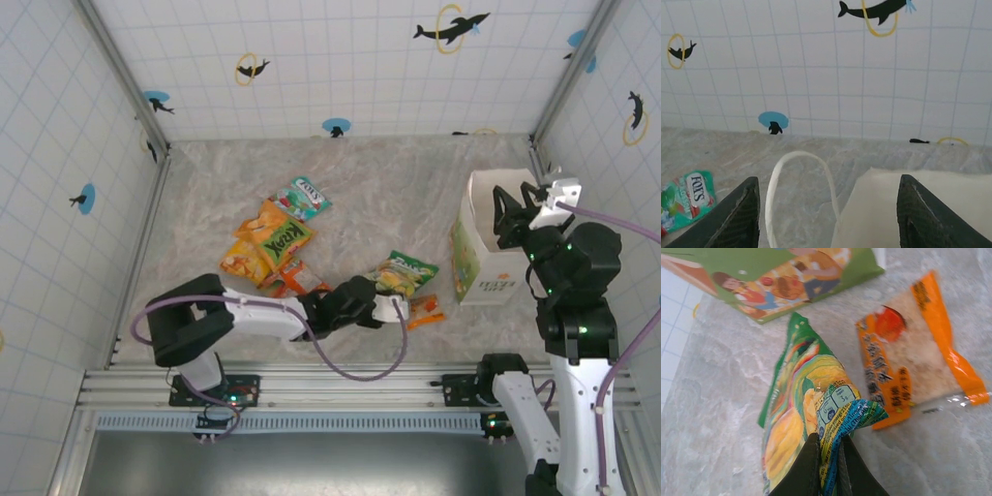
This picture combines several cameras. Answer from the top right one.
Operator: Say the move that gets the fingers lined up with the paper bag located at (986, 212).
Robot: right by 5.8 inches, down by 5.8 inches
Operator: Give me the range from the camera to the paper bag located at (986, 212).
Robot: approx. 10.3 inches
